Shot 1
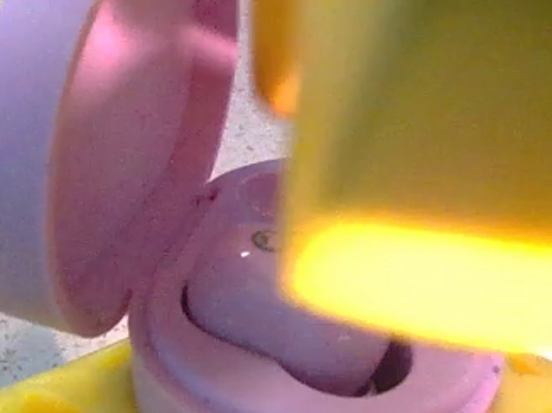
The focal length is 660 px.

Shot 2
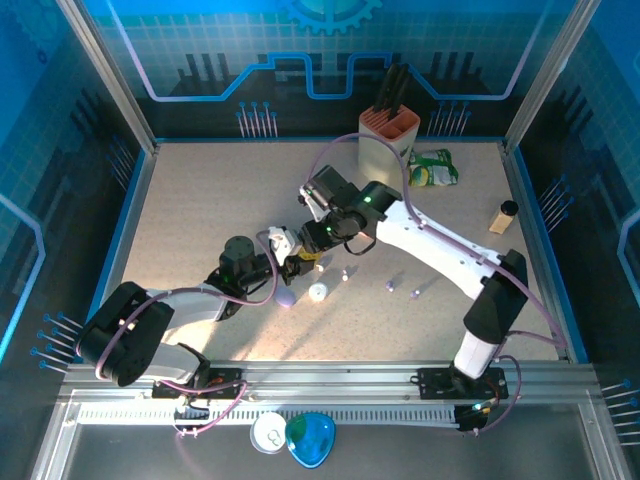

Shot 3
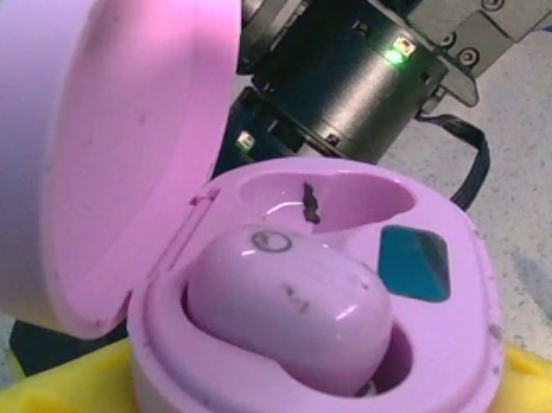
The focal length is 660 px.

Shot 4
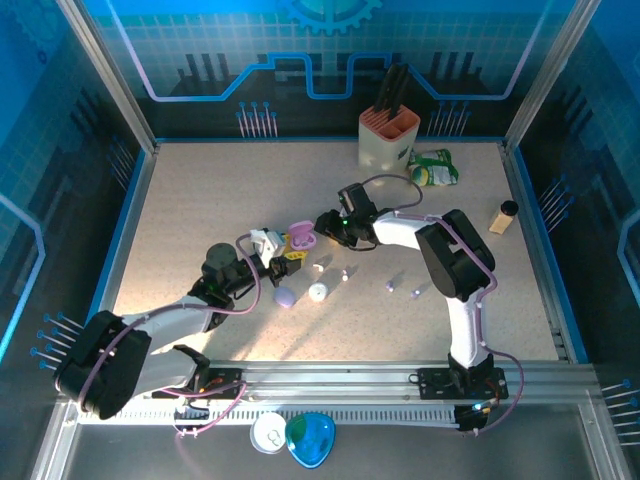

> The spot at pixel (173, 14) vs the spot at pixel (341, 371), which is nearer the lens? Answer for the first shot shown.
the spot at pixel (341, 371)
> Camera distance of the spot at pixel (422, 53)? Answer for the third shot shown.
20.9cm
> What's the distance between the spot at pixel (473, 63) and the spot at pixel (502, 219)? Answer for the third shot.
22.8cm
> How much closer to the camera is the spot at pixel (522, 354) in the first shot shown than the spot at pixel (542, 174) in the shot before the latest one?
36.2cm
